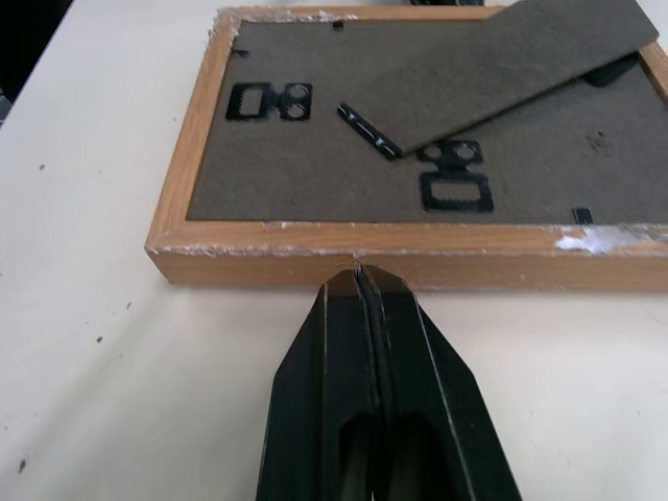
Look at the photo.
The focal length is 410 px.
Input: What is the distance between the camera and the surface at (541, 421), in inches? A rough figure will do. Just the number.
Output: 4
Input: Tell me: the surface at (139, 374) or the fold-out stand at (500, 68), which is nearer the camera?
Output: surface at (139, 374)
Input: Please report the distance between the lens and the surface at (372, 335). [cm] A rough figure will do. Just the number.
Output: 7
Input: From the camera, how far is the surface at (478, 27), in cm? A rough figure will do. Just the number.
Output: 14
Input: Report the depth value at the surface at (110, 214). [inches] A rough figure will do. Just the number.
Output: 5
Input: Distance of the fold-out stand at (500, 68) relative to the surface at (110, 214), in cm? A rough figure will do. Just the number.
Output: 14
